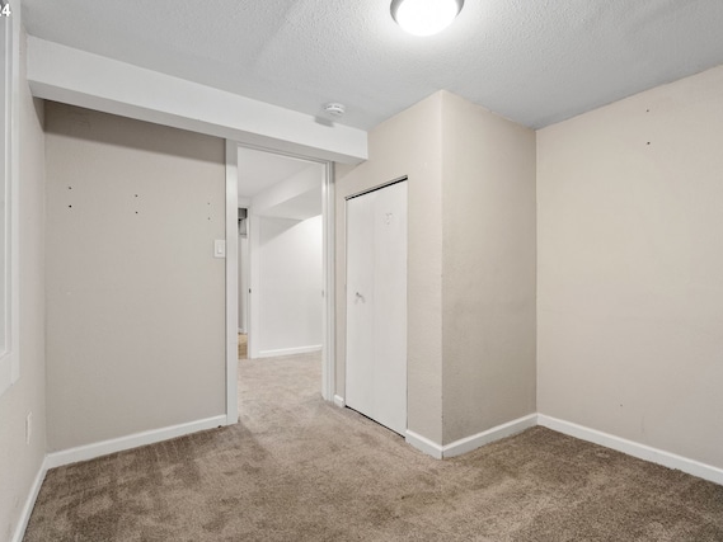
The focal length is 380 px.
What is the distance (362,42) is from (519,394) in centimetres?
256

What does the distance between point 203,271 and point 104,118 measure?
1.16 metres

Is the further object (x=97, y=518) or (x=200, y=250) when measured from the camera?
(x=200, y=250)

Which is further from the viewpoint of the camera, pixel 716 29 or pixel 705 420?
pixel 705 420

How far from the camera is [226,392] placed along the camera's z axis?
9.38 ft

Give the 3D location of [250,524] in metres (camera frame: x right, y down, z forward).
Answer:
(-0.50, 1.15, 1.71)

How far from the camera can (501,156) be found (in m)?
2.75

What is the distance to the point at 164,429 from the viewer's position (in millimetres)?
2586

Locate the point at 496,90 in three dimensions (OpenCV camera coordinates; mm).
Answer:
(853, -1144, 2399)

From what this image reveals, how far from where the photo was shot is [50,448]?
223 cm

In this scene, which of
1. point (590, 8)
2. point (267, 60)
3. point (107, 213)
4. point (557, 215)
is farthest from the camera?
point (557, 215)

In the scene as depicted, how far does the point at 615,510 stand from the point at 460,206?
1.81m

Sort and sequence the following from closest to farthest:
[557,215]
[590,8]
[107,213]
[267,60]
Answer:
1. [590,8]
2. [267,60]
3. [107,213]
4. [557,215]

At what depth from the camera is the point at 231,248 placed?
115 inches

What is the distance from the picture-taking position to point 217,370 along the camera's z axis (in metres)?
2.82

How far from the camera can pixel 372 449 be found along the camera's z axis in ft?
8.13

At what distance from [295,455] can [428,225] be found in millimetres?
1705

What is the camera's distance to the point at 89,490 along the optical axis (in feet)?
6.49

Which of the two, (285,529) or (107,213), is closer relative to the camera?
(285,529)

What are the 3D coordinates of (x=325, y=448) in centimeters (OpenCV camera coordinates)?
(-24, 117, 249)

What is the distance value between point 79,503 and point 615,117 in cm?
385

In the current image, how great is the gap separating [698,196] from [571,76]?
1.00 m

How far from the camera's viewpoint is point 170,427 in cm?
261
